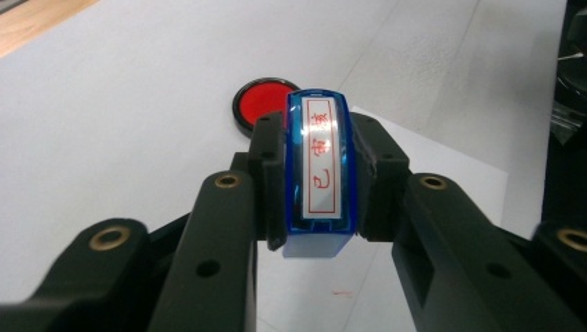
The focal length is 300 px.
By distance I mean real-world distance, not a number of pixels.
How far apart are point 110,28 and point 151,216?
0.770 feet

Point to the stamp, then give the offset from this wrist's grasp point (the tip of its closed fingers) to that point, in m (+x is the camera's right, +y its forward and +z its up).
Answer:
[320,172], offset (0.003, -0.026, -0.006)

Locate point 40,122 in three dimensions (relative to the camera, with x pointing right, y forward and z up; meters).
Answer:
(-0.217, 0.255, 0.038)

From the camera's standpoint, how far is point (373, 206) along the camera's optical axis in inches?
3.39

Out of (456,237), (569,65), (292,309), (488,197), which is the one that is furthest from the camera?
(569,65)

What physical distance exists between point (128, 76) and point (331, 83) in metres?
0.20

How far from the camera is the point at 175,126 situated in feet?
0.86

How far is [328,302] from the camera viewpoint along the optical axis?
0.649 ft

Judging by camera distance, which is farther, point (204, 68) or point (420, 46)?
point (420, 46)

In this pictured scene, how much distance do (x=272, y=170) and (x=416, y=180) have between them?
39 millimetres

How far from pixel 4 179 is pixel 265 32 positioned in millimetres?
270

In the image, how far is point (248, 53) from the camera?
0.32 m

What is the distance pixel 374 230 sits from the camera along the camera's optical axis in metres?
0.09

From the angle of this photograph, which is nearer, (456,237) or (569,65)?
(456,237)

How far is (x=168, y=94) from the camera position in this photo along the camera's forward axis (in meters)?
0.28

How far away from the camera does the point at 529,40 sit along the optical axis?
1.197 feet

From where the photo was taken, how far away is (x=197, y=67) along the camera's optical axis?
30.2 cm

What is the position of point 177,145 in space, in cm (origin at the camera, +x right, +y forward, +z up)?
(-9.7, 25.3, 1.7)
